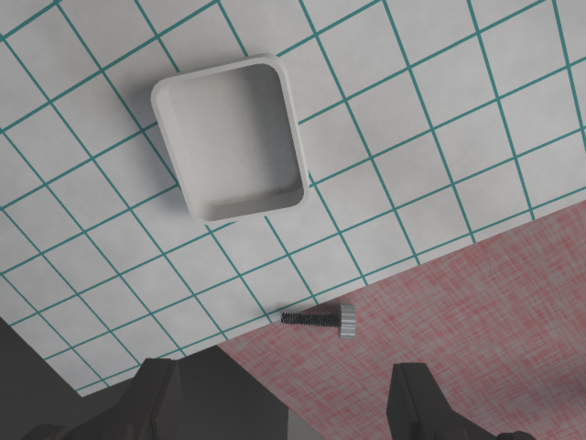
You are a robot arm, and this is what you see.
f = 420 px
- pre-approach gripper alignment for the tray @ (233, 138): left by 4 centimeters, up by 2 centimeters
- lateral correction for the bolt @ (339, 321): right
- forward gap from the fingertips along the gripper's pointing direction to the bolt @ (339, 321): 20 centimeters
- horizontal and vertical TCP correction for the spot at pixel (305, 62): right by 1 centimeter, up by 7 centimeters
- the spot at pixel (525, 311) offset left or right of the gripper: right by 21 centimeters
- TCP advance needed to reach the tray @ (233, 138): 21 centimeters
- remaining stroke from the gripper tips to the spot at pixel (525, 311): 22 centimeters
